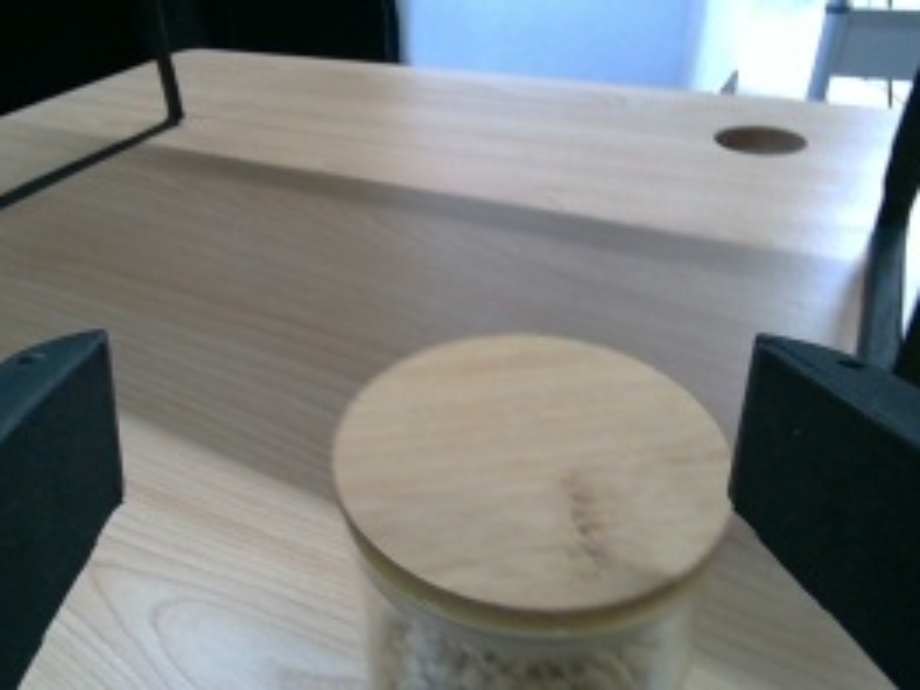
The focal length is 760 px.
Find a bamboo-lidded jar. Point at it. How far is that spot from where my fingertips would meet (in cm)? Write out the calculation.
Where the fingertips would meet: at (418, 372), depth ≈ 11.2 cm
Bamboo-lidded jar: at (533, 460), depth ≈ 12.9 cm
Forward = object depth − fingertip depth = 12.9 − 11.2 = 1.7 cm
Right of the fingertips ≈ 2.1 cm
Down from the fingertips ≈ 1.6 cm
Total distance = √(forward² + right² + down²) = √(1.7² + 2.1² + 1.6²) = 3.1 cm
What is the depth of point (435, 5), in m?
1.889
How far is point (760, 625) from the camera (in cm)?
18.9
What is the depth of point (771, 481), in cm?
9.1
